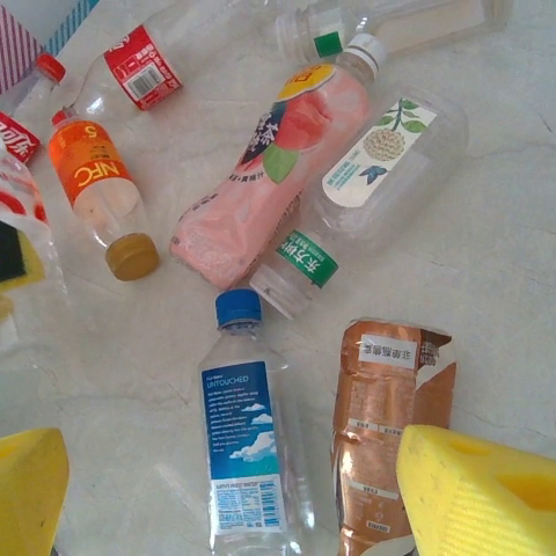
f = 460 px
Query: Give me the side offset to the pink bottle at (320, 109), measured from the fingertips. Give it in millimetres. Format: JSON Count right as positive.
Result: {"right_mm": 61}
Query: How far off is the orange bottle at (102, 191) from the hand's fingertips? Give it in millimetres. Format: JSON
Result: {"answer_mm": 320}
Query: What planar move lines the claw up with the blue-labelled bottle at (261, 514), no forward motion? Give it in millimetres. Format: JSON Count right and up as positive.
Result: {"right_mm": 18, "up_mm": -144}
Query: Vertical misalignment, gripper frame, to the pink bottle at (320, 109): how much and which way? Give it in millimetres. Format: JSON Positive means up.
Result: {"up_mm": 41}
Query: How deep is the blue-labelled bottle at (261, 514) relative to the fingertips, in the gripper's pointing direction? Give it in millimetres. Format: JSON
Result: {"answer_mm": 91}
